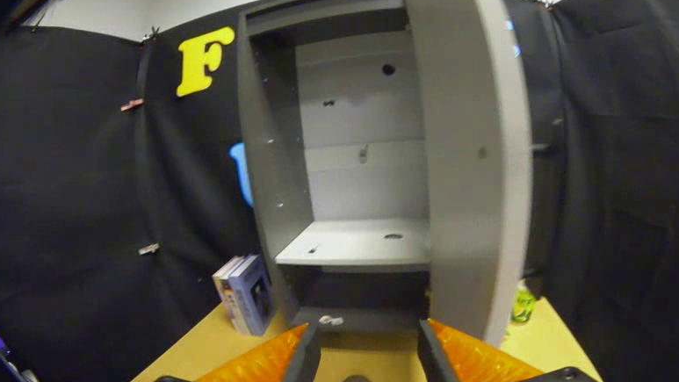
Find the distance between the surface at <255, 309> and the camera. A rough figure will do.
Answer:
about 0.70 m
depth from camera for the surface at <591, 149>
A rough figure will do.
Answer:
about 0.76 m
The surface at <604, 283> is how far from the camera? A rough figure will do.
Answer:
about 0.66 m
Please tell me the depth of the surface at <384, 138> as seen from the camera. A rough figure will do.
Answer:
about 0.76 m
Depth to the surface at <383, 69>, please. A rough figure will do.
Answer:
about 0.72 m
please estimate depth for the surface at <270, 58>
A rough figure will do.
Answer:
about 0.62 m
